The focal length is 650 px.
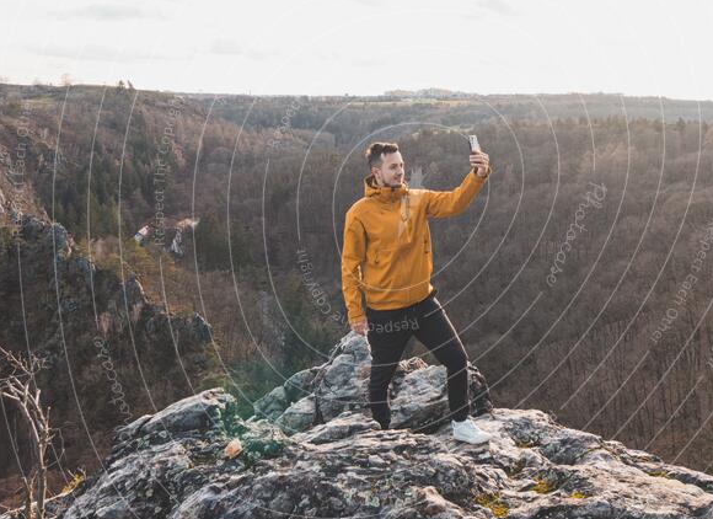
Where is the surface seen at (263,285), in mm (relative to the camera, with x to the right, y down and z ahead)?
(-9697, 2747, 69455)

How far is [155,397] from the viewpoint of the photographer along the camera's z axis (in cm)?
3834

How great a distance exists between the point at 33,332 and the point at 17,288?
4.56m

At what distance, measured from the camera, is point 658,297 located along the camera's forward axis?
50077mm

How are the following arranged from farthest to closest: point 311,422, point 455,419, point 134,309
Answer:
point 134,309
point 311,422
point 455,419

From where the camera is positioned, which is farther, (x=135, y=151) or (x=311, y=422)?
(x=135, y=151)

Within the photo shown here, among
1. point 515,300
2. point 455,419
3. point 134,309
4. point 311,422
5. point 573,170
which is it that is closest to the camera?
point 455,419

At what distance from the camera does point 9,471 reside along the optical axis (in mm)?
31998

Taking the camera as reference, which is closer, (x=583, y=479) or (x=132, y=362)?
(x=583, y=479)

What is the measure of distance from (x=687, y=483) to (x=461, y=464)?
202 cm

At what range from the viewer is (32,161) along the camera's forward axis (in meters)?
68.6

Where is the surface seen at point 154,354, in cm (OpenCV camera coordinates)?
(-1227, 578, 4094)

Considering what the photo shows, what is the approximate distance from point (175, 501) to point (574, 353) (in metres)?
46.4

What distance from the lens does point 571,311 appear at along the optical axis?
173 feet

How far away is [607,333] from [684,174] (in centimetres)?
2876

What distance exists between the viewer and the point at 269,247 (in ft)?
258

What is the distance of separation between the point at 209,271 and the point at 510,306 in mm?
29520

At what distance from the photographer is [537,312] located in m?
53.9

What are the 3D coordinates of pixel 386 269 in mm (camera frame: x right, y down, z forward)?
(257, 87, 5465)

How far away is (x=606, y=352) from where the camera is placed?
151 ft

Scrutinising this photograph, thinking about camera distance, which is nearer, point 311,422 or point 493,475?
point 493,475

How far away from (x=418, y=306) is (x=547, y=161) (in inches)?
2943

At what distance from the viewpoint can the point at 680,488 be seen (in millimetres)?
5004
